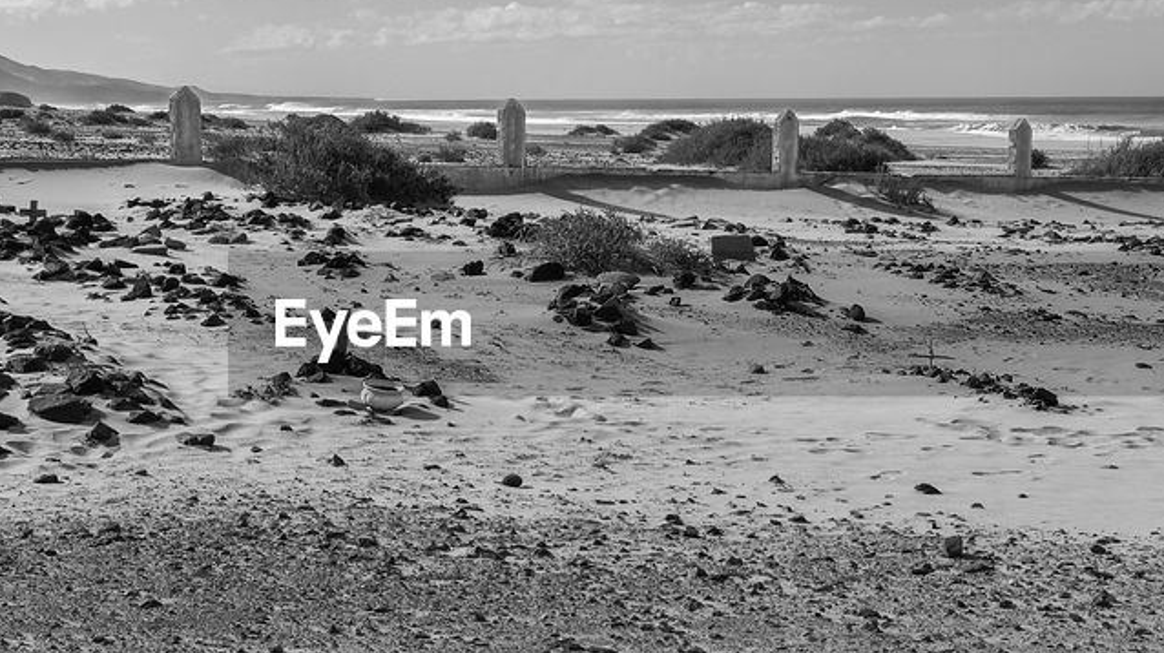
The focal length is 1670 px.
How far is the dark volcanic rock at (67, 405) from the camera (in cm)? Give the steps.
Edges: (27, 407), (94, 407)
Physical size ≈ 34.4 cm
Apparent size = 94 − 27 = 67 px
Depth = focal length × physical size ÷ apparent size = 1670 × 34.4 ÷ 67 = 857.4 cm
